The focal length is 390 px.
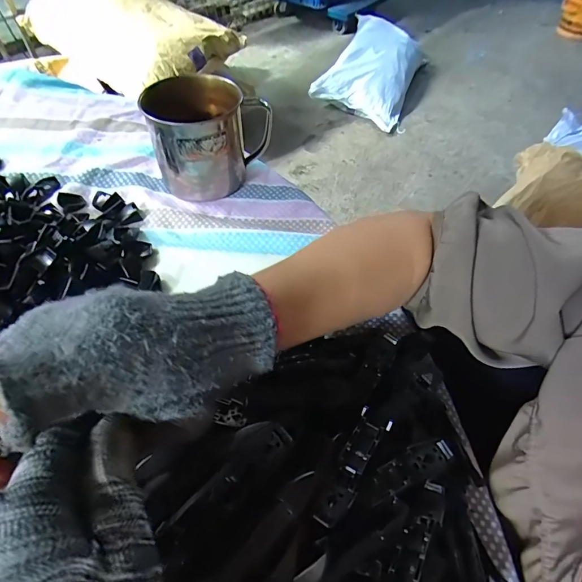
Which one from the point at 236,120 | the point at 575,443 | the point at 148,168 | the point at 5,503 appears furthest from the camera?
the point at 148,168

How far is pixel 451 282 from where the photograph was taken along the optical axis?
264mm

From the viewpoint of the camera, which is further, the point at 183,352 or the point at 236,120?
the point at 236,120

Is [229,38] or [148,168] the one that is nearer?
[148,168]

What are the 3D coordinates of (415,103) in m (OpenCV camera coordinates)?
(0.673, -1.015, 2.119)

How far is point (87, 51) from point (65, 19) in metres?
0.15

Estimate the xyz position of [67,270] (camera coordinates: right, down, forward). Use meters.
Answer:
(-0.181, -0.016, 0.319)

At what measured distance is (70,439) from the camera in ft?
0.49

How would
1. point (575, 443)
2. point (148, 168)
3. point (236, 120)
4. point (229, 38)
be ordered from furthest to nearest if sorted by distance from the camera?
point (229, 38)
point (148, 168)
point (236, 120)
point (575, 443)

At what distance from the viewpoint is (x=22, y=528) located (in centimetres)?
12.1

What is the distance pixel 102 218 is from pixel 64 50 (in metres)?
1.68

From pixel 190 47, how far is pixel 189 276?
58.25 inches

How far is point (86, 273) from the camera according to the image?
1.062 feet

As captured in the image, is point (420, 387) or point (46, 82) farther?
point (46, 82)

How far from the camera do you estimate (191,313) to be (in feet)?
0.56

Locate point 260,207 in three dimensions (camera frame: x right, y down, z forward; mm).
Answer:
(-31, -86, 402)

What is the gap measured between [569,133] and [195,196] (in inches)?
71.22

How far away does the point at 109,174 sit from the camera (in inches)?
16.62

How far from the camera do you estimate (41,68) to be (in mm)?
1708

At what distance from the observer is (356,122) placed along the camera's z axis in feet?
6.48

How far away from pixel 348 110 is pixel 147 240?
1929mm

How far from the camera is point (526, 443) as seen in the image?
0.24 metres

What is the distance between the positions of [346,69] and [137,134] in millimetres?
1872
